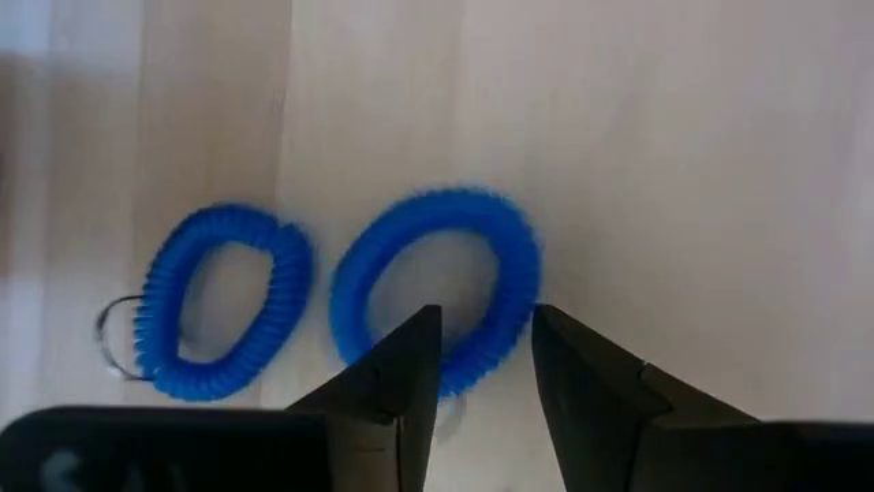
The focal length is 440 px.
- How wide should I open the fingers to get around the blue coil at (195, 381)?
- 0.042 m
